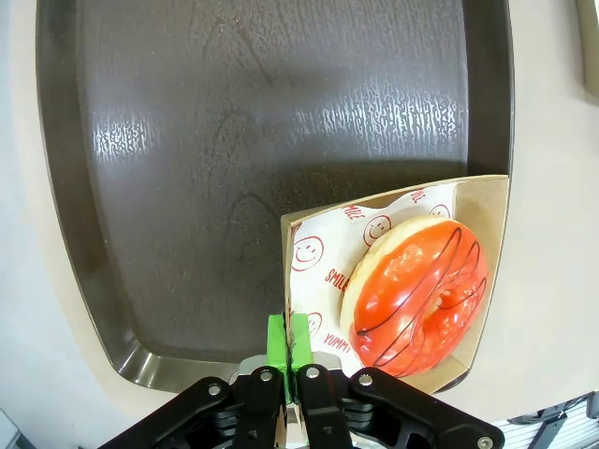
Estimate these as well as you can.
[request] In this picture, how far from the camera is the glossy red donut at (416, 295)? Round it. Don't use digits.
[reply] Fifteen centimetres
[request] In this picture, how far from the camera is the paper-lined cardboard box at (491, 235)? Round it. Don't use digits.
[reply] Seventeen centimetres
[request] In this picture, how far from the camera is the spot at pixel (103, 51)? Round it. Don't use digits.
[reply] Seventeen centimetres
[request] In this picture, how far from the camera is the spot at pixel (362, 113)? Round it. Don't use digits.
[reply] Eighteen centimetres
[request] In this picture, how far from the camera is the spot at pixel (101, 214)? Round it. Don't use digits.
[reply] Twenty-one centimetres
